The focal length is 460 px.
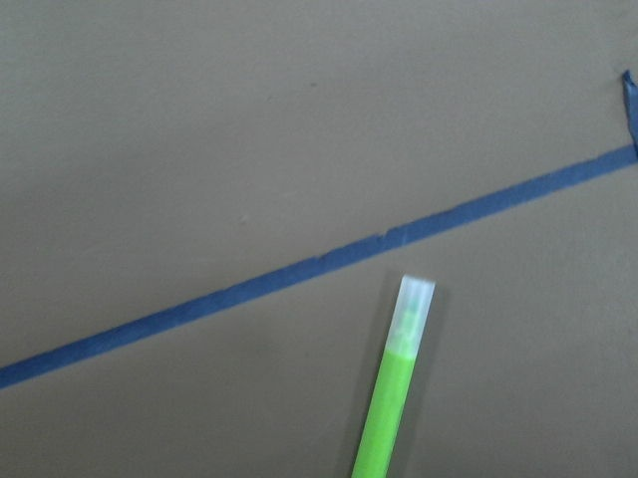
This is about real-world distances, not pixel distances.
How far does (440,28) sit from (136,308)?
0.649ft

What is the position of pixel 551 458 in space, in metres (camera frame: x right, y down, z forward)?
(0.117, 0.110, 0.233)

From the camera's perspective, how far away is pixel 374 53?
0.721 feet

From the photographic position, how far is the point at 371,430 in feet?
0.74

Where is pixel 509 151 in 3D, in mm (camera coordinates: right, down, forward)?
(92, -43, 224)

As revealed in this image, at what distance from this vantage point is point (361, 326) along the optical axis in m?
0.23

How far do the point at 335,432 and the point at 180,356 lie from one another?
8.5 centimetres

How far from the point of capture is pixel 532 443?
23.3cm

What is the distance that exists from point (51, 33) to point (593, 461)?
0.34m

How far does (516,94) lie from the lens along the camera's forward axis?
0.730ft

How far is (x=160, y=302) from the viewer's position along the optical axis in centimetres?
22.4

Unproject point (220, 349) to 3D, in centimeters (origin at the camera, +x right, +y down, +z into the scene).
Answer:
(-4.8, 5.2, 22.6)

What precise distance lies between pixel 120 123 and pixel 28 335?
11.1 centimetres

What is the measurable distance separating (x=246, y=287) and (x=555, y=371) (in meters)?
0.16

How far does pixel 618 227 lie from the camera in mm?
228

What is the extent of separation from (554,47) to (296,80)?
125mm

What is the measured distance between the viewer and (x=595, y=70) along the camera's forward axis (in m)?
0.22

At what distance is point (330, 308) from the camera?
0.23 m
